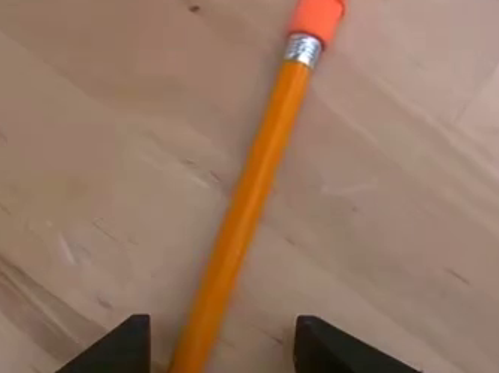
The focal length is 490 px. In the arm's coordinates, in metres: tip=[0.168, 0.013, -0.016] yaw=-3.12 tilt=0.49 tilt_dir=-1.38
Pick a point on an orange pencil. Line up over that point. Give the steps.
Orange pencil: pixel (321, 8)
Spot straight below the gripper: (229, 330)
Error right in the image ≈ 0.024 m
Error up in the image ≈ 0.081 m
Image right, in the arm's axes = (cos(yaw), sin(yaw)) = (cos(-3.12), sin(-3.12)) = (-1.000, -0.022)
Image up, in the arm's axes = (-sin(yaw), cos(yaw)) = (0.022, -1.000)
Move = error right × image right + error up × image up = 0.024 × (-1.000, -0.022) + 0.081 × (0.022, -1.000) = (-0.022, -0.082) m
New position = tip + move = (0.168, 0.013) + (-0.022, -0.082) = (0.146, -0.069) m
Length of the move = √((-0.022)² + (-0.082)²) = 0.085 m
Lined up already (within 0.02 m)? 0.085 ≥ 0.02, so no
